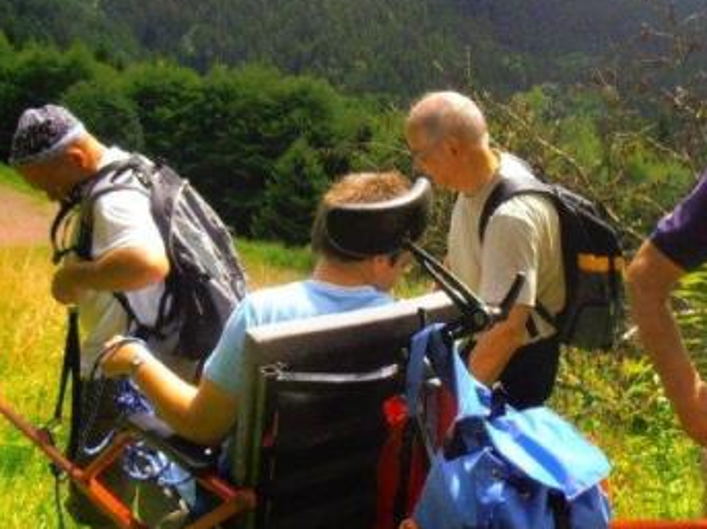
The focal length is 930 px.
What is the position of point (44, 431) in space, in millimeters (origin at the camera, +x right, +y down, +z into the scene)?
(-1099, 589, 3467)

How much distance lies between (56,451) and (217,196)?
64.6 meters

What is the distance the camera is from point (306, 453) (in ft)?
8.53

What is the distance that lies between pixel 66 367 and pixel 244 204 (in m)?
61.8

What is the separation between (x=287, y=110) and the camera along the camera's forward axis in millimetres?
69369

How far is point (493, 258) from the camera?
11.6 feet

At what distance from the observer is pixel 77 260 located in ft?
11.5

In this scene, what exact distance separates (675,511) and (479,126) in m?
2.27

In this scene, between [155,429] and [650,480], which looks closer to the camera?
[155,429]

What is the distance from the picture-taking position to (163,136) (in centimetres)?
7118

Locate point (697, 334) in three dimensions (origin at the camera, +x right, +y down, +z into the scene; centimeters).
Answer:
(208, 42, 557)

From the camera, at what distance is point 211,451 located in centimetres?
276

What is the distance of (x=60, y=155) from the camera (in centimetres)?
349

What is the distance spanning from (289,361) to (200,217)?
1.41m

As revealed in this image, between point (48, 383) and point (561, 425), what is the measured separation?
538cm

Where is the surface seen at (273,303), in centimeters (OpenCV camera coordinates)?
(-22, 11, 262)

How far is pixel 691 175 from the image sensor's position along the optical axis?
714 cm

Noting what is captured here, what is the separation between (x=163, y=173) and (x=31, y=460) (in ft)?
7.91

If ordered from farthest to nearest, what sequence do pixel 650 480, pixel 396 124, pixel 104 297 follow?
pixel 396 124, pixel 650 480, pixel 104 297

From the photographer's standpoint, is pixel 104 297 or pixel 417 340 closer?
pixel 417 340

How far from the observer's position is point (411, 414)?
2270 millimetres

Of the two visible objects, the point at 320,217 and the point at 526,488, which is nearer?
the point at 526,488

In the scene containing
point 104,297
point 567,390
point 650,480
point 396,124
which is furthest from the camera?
point 396,124
